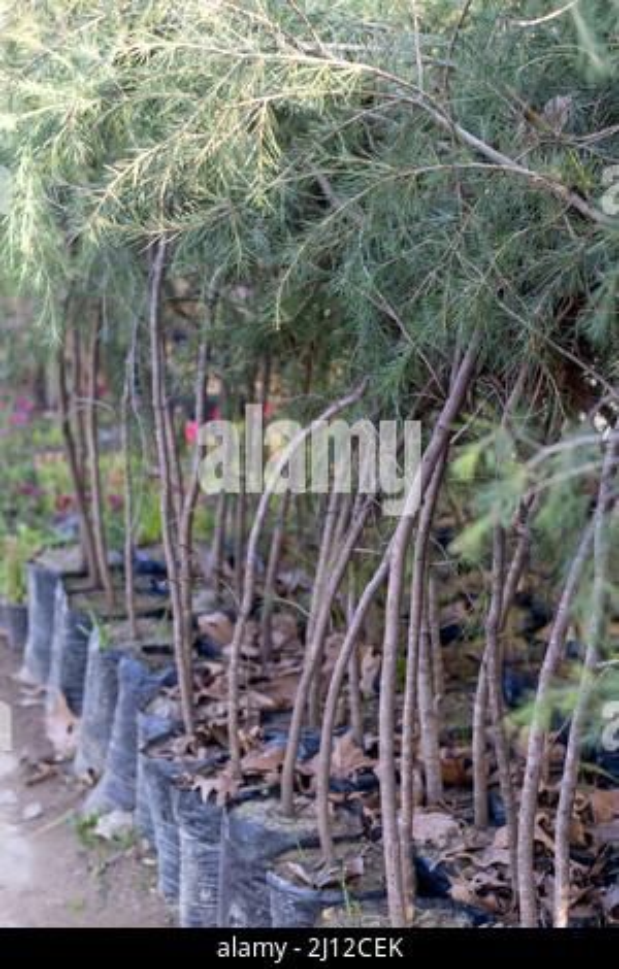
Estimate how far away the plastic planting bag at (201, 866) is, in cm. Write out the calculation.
Edge pixels: (194, 791), (194, 927)
Physical size ≈ 35.9 cm
Apparent size = 927 - 791 = 136 px
Focal length ≈ 1360 px
Depth = focal length · physical size / apparent size = 1360 · 35.9 / 136 = 359.0 cm
